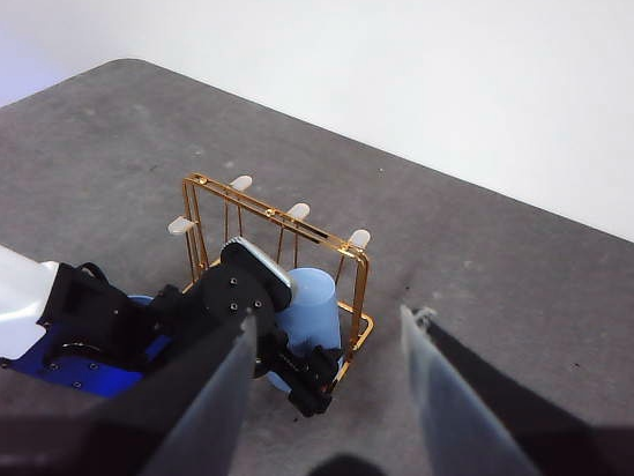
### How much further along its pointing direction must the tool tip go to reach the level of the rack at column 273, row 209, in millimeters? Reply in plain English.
Moving straight along its axis, the tool tip reaches the level of the rack at column 273, row 209 after 378 millimeters.

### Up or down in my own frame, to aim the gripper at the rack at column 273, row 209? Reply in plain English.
For pointing at the rack at column 273, row 209, the required vertical shift in the gripper's frame is down.

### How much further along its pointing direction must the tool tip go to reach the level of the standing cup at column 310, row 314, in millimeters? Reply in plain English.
Moving straight along its axis, the tool tip reaches the level of the standing cup at column 310, row 314 after 305 millimeters.

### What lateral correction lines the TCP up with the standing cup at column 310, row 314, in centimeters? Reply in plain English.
Lining my fingers up with the standing cup at column 310, row 314 takes a sideways move of 2.7 centimeters left.

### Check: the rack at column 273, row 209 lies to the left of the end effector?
Yes

